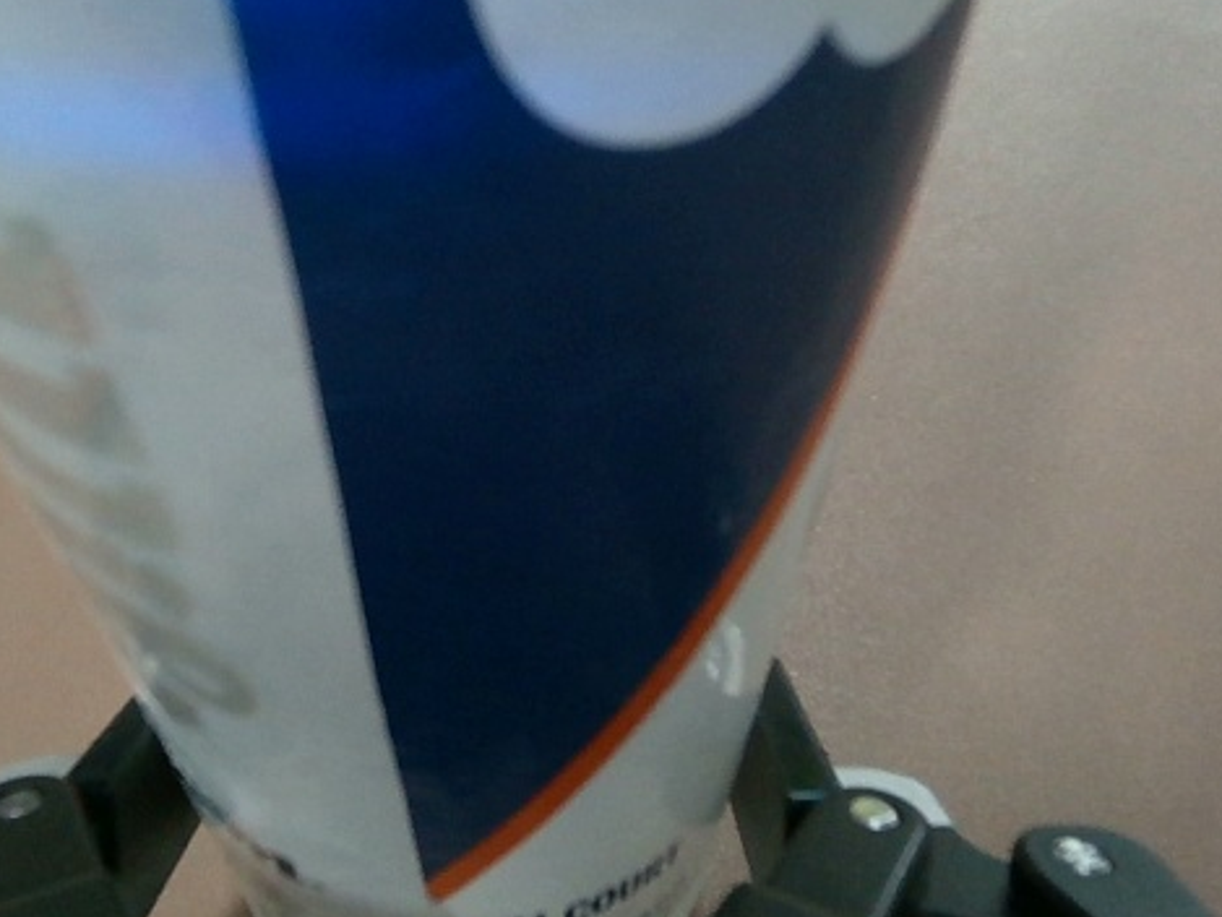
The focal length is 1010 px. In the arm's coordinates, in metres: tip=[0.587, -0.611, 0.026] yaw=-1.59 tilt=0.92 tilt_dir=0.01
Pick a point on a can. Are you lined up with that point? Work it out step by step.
Can: at (379, 128)
Spot straight below the gripper: (487, 793)
Offset right in the picture ≈ 0.007 m (measured in the arm's xy plane; from this camera angle, the point appears left of the landing spot)
Offset up in the picture ≈ -0.027 m (measured in the arm's xy plane; from this camera angle, the point appears above the landing spot)
Picture right, in the arm's axes = (cos(yaw), sin(yaw)) = (cos(-1.59), sin(-1.59)) = (-0.019, -1.000)
Picture up, in the arm's axes = (-sin(yaw), cos(yaw)) = (1.000, -0.019)
Move = offset right × picture right + offset up × picture up = 0.007 × (-0.019, -1.000) + (-0.027) × (1.000, -0.019) = (-0.027, -0.006) m
Target = tip + move = (0.587, -0.611) + (-0.027, -0.006) = (0.560, -0.617) m
Distance to move = √((-0.027)² + (-0.006)²) = 0.028 m
Lined up (within 0.02 m)? 0.028 ≥ 0.02, so no
